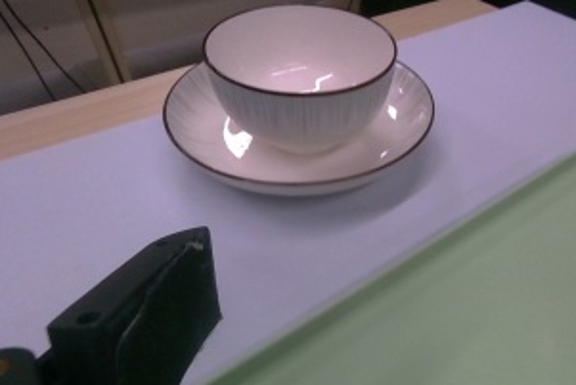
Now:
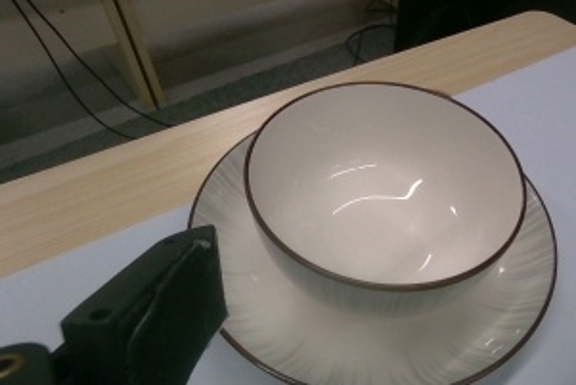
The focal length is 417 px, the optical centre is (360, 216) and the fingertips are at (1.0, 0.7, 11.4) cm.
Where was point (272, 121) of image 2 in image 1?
[223, 24]
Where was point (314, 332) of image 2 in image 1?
[267, 166]
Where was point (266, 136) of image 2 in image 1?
[219, 34]
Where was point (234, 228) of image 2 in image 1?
[200, 118]
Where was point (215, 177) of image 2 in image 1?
[183, 81]
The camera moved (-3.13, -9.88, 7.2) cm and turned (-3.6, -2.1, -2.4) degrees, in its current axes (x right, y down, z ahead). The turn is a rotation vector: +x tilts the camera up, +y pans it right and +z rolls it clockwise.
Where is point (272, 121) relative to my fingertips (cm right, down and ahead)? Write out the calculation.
Same point in image 1: (223, 24)
Lens distortion: small
With the camera's turn undone = (223, 24) rotated by (3.6, 2.1, 2.4) degrees = (244, -12)
Shift in y = -12 - 121 = -133 px
Pixels from centre = -12 - 216 = -228 px
Depth = (focal length * move down - pixels from centre * move ahead) / shift = (417 * (-9.88) - (-228) * 7.2) / (-133) = (-4119.96 - (-1641.6)) / (-133) = -2478.36 / (-133) = 18.6 cm
Right of the camera = (x - centre x) * depth / focal length = (272 - 360) * 18.6 / 417 = -3.9 cm
Down from the camera = (y - centre y) * depth / focal length = (121 - 216) * 18.6 / 417 = -4.2 cm
From the fingertips = (right, down, depth) - fingertips = (-3.9, -4.2, 18.6) - (1.0, 0.7, 11.4) = (-4.9, -4.9, 7.2) cm
Between the fingers? no
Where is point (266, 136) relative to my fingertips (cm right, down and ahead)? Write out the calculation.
Same point in image 1: (219, 34)
Lens distortion: small
With the camera's turn undone = (219, 34) rotated by (3.6, 2.1, 2.4) degrees = (240, -1)
Shift in y = -1 - 136 = -137 px
Pixels from centre = -1 - 216 = -217 px
Depth = (focal length * move down - pixels from centre * move ahead) / shift = (417 * (-9.88) - (-217) * 7.2) / (-137) = (-4119.96 - (-1562.4)) / (-137) = -2557.56 / (-137) = 18.7 cm
Right of the camera = (x - centre x) * depth / focal length = (266 - 360) * 18.7 / 417 = -4.2 cm
Down from the camera = (y - centre y) * depth / focal length = (136 - 216) * 18.7 / 417 = -3.6 cm
From the fingertips = (right, down, depth) - fingertips = (-4.2, -3.6, 18.7) - (1.0, 0.7, 11.4) = (-5.2, -4.3, 7.3) cm
Between the fingers? no
